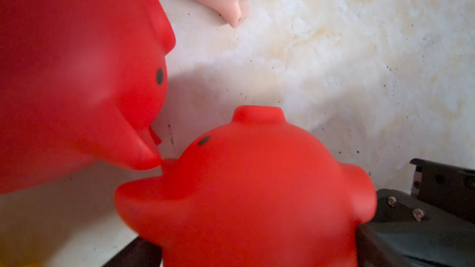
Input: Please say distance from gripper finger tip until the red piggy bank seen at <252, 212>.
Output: 3 cm
